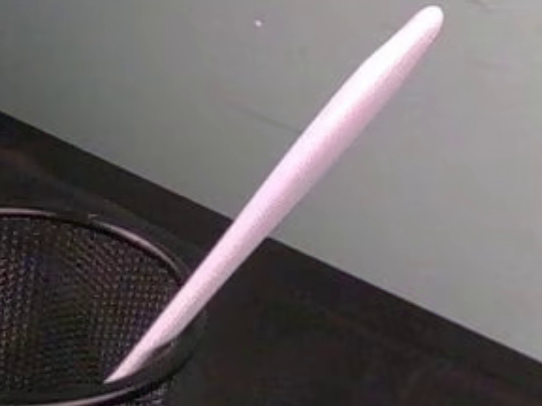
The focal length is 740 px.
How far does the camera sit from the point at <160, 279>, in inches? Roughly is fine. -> 9 inches
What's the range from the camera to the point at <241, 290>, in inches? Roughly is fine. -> 16 inches
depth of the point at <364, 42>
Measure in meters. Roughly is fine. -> 0.71 meters
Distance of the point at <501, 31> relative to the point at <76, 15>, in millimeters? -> 459 millimeters
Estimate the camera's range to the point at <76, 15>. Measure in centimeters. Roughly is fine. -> 84 centimeters
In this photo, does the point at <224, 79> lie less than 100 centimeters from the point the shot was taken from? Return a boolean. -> True
